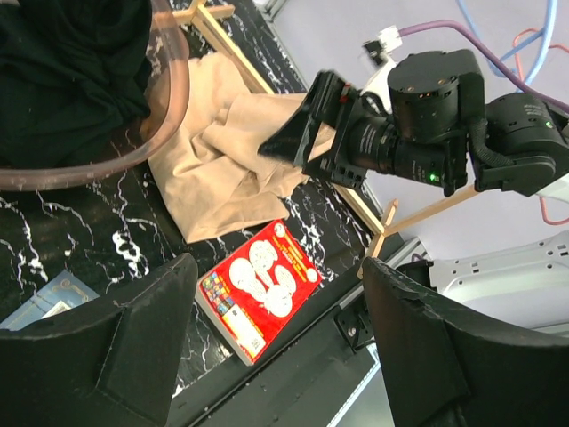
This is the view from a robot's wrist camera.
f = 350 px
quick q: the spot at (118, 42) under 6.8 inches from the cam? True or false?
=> False
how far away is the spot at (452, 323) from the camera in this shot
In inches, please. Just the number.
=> 3.0
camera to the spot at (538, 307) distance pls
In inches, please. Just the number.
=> 29.5
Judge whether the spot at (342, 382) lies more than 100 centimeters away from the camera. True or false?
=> False
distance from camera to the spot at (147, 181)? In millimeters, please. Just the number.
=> 479
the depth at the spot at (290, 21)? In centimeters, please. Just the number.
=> 94.7
